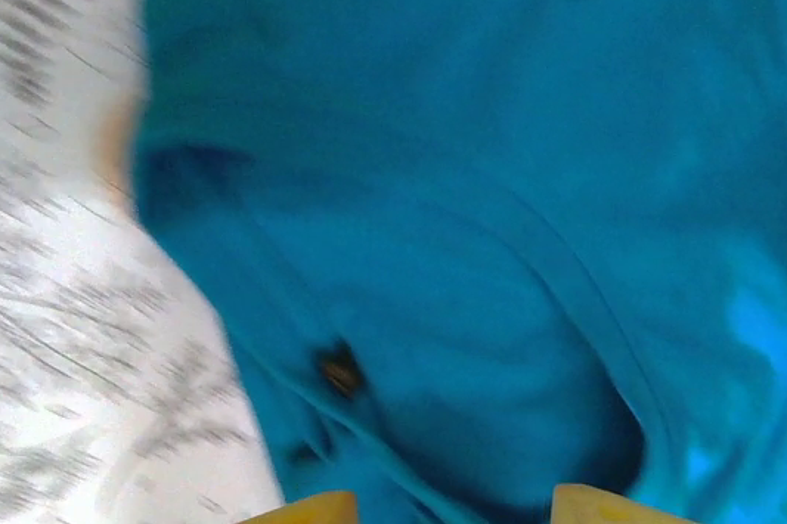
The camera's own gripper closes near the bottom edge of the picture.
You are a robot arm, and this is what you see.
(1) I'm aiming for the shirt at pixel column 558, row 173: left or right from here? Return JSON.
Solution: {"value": "right"}
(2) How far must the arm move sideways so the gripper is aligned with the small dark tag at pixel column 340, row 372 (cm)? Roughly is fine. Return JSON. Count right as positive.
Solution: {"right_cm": -4}
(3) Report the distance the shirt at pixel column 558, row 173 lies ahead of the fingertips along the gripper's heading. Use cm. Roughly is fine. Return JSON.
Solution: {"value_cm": 12}
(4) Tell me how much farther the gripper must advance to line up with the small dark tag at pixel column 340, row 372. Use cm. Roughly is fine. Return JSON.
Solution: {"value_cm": 8}
